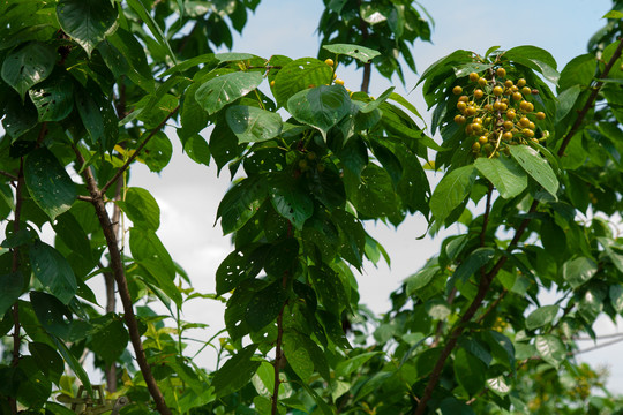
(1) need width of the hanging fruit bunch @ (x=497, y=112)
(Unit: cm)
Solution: 11.1 cm, roughly.
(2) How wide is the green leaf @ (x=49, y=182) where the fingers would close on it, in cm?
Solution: It's about 4.9 cm across.
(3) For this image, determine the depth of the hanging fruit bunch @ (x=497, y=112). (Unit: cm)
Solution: I'd say 135.6 cm.
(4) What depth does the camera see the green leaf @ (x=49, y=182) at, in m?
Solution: The camera is 1.278 m from the green leaf @ (x=49, y=182).
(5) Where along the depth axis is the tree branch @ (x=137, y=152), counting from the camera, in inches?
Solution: Looks like 54.5 in.
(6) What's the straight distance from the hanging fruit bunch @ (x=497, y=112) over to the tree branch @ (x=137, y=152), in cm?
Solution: Around 45.2 cm, point to point.
